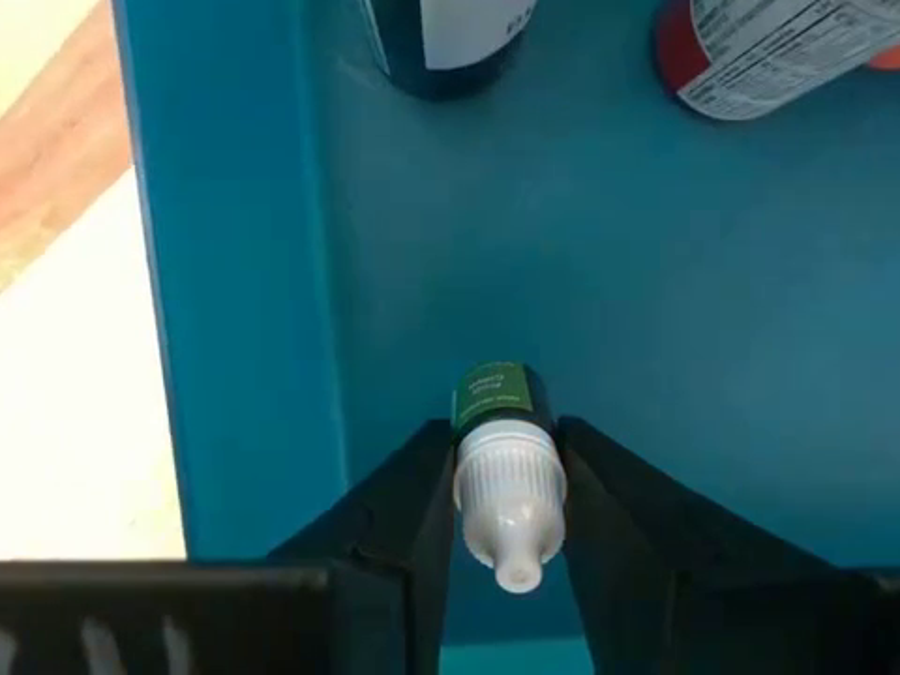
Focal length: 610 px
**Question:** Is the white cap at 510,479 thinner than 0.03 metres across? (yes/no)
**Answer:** yes

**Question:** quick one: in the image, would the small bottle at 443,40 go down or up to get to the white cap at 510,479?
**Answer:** down

